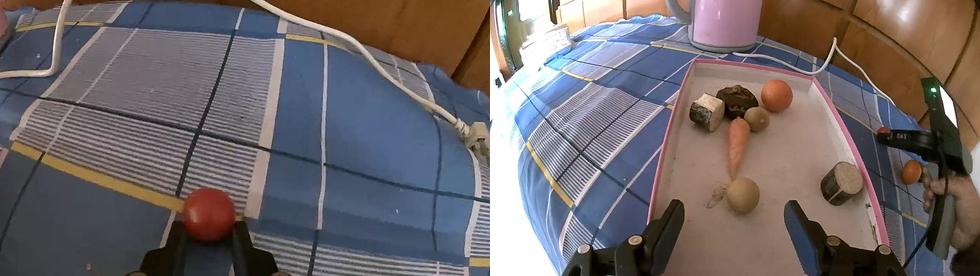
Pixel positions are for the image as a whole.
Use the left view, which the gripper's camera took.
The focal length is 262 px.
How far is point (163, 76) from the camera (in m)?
0.184
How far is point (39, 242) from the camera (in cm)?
11.8
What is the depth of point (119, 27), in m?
0.223
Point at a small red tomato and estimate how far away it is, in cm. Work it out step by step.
Location: (208, 213)
Edge pixels: (200, 188), (218, 241)
Apparent size = sqrt((218 - 200)^2 + (241 - 188)^2) = 56 px
Real size: about 2.6 cm
Depth = focal length * real size / apparent size = 262 * 2.6 / 56 = 12.2 cm
